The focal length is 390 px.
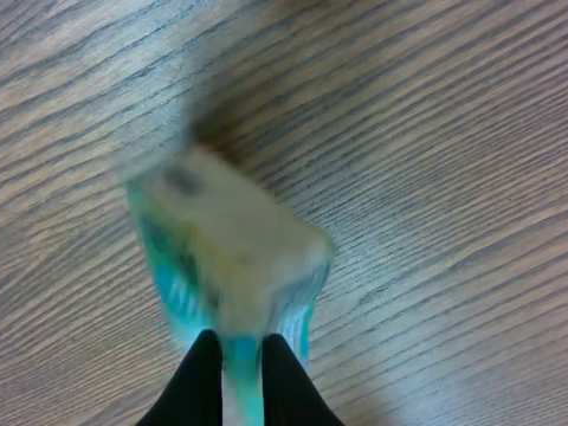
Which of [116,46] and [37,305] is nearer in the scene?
[116,46]

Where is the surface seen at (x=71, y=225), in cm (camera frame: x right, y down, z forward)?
(-9.1, 0.5, 15.7)

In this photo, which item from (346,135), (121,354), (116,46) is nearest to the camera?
(116,46)

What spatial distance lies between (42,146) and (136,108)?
1.62 inches

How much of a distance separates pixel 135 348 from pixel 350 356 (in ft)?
0.363

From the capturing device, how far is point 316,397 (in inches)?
2.43

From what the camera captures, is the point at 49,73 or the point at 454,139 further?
the point at 454,139

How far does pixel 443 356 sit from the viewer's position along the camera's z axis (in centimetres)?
21.0

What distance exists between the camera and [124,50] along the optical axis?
0.131 m

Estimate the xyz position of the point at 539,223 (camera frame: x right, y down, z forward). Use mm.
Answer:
(113, 4, 180)

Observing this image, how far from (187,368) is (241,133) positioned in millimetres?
99

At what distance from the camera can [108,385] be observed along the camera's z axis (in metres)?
0.196

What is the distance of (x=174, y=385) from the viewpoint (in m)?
0.064

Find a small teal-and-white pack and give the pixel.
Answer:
(226, 241)

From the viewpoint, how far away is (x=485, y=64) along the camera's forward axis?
5.83 inches

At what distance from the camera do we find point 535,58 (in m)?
0.149

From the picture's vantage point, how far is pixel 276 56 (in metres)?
0.138

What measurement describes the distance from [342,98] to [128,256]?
0.112 metres
